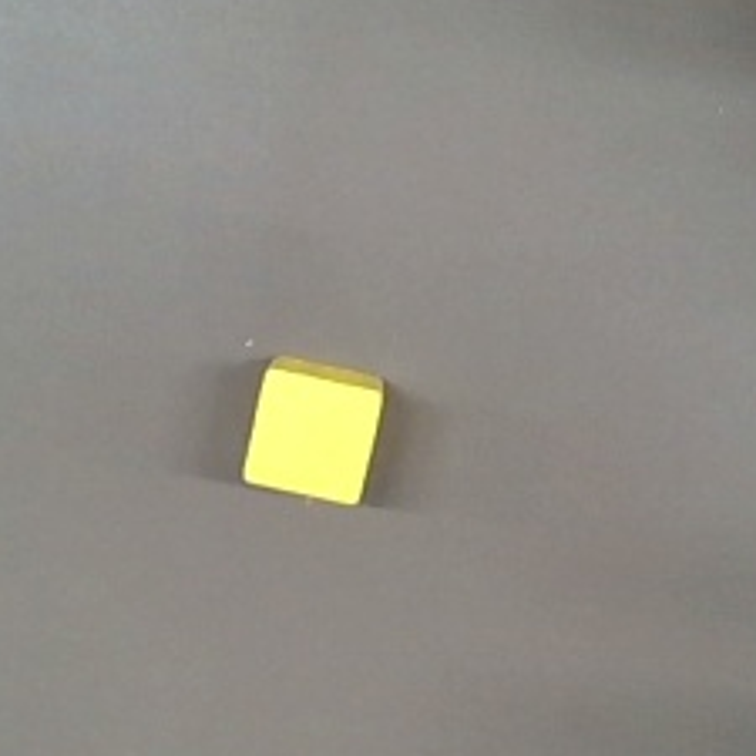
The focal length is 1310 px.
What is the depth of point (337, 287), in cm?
57.6
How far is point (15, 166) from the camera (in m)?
0.57
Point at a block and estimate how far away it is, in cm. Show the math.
Location: (314, 438)
Edges: (252, 419), (377, 444)
Size in pixels = √((377 - 252)² + (444 - 419)²) = 127 px
True size ≈ 5.2 cm
Distance = focal length · true size / size in pixels = 1310 · 5.2 / 127 = 53.6 cm
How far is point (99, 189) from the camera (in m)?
0.57
